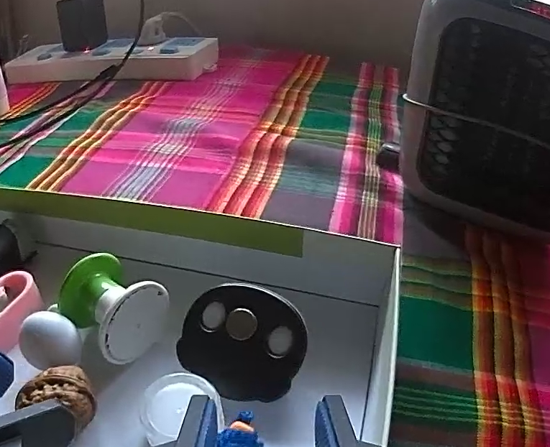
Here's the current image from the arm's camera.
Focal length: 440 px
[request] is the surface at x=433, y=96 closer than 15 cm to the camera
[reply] No.
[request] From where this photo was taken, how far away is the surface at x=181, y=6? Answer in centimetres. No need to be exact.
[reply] Approximately 52 cm.
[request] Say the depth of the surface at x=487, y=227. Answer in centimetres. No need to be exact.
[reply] Approximately 23 cm.
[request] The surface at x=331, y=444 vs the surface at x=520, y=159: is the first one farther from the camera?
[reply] No.
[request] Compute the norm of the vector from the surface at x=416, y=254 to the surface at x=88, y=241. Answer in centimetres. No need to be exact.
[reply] Approximately 16 cm.
